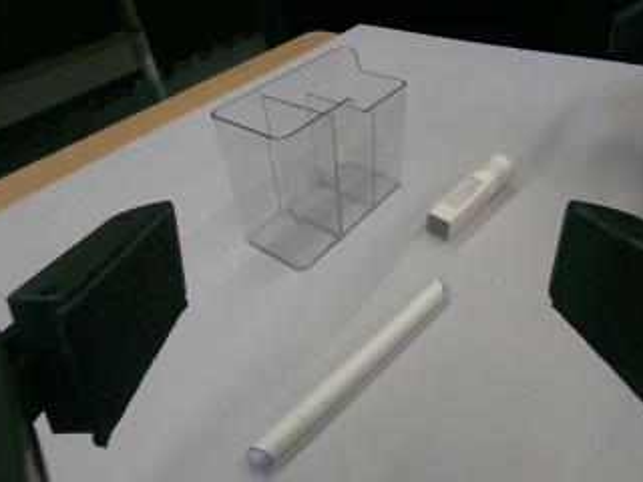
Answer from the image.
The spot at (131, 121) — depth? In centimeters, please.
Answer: approximately 53.8 centimeters
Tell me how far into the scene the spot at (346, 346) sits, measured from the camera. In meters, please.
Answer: approximately 0.254 meters
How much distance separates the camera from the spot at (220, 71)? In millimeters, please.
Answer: approximately 2262 millimeters
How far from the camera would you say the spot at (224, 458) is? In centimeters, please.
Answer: approximately 21.4 centimeters
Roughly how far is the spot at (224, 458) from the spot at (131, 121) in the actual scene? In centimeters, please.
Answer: approximately 45.0 centimeters
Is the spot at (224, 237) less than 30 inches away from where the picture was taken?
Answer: yes
